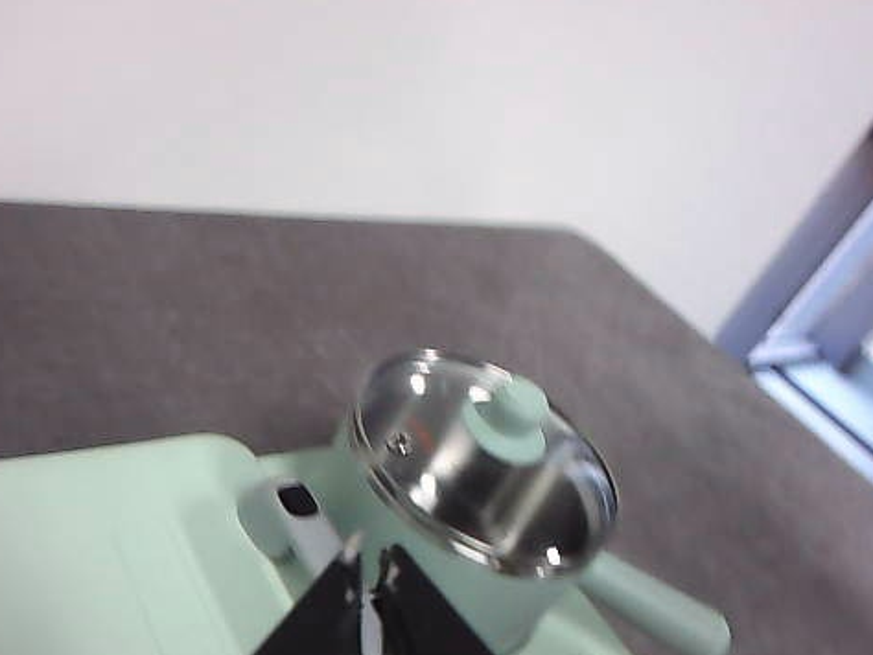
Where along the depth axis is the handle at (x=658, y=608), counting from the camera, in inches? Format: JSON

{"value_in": 18.0}

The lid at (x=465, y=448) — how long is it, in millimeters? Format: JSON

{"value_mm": 151}

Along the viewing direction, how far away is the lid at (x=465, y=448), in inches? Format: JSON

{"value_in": 17.5}

